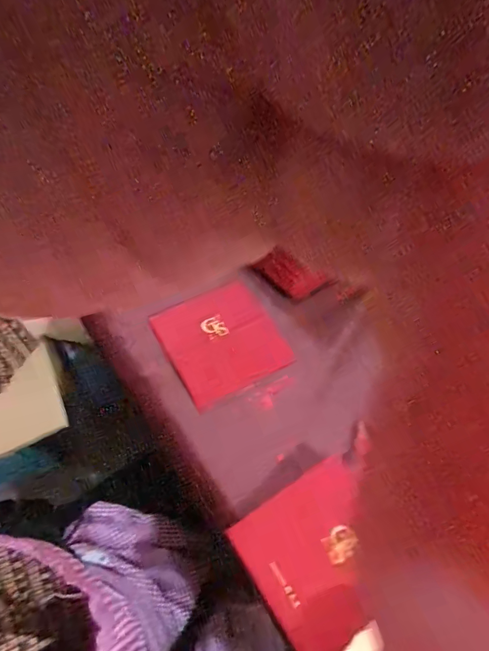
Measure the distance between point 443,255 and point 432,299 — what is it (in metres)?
0.05

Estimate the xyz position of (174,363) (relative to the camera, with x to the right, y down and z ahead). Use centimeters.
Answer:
(-9.1, 5.0, 49.2)

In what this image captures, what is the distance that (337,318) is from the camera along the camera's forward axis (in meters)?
0.52

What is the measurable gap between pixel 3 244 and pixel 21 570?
0.27 meters

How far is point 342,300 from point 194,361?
0.683 feet

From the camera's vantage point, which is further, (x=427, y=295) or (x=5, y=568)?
(x=427, y=295)

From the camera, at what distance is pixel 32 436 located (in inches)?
18.18

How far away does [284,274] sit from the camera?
51.5cm

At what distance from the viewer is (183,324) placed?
19.64 inches

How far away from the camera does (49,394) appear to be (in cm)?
45.7

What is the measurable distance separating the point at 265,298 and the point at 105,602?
1.359ft

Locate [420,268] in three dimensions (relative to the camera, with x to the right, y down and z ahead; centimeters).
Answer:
(21.1, -6.7, 49.2)

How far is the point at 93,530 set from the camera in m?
0.49

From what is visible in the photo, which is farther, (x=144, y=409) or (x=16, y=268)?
(x=144, y=409)

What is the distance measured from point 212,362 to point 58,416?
20.5 centimetres

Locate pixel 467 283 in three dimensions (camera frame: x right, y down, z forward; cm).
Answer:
(25.6, -4.7, 47.1)

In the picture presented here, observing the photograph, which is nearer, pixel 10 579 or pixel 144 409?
pixel 10 579

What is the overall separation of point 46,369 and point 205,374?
0.632ft

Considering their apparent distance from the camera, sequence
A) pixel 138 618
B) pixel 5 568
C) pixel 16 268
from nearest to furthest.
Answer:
1. pixel 5 568
2. pixel 16 268
3. pixel 138 618

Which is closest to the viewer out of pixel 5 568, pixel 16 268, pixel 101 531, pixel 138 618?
pixel 5 568

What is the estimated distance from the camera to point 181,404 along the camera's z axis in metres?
0.49

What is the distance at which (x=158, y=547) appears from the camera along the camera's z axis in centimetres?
54.1

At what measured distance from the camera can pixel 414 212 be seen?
0.47 meters
